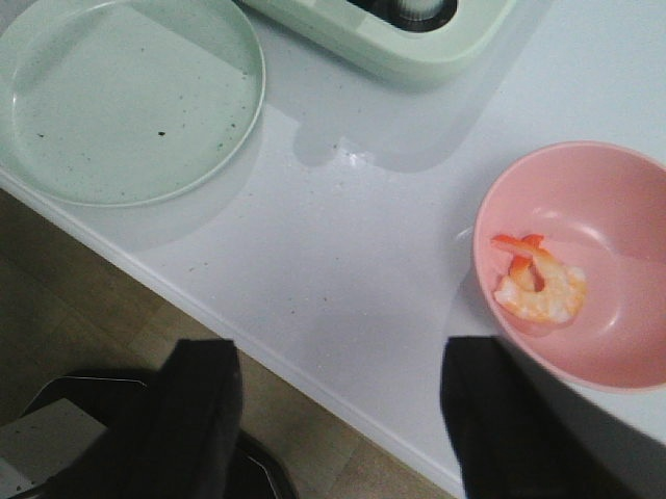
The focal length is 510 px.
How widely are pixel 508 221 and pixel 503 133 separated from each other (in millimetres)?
79

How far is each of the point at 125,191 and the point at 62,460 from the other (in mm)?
547

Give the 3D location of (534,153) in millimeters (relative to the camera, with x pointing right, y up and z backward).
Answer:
(113, 47, -284)

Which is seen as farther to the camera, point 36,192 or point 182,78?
point 182,78

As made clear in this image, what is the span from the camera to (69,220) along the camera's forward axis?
0.327m

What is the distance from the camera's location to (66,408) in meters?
0.836

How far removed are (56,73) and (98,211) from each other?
111 mm

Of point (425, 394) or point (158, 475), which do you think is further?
point (425, 394)

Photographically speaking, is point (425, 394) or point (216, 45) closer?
point (425, 394)

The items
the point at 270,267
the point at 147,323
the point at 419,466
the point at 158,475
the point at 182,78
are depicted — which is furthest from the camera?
the point at 147,323

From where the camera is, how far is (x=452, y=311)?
1.039 ft

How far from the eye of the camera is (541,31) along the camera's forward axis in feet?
1.272

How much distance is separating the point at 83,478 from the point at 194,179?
0.275 meters

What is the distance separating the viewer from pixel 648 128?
0.362m

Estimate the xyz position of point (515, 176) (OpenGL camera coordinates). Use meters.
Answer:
(0.104, 0.034, -0.287)

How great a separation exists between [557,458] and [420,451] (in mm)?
230

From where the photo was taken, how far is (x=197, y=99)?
35.4 cm

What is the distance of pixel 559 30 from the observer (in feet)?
1.275

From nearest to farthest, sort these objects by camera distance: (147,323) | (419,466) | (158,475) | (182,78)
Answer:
(158,475), (419,466), (182,78), (147,323)

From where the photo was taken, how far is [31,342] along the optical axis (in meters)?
1.089

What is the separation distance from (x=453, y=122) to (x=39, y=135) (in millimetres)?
281

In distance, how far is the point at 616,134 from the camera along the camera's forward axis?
36.0 centimetres

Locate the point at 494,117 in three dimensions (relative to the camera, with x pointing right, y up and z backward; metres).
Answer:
(0.116, 0.084, -0.363)
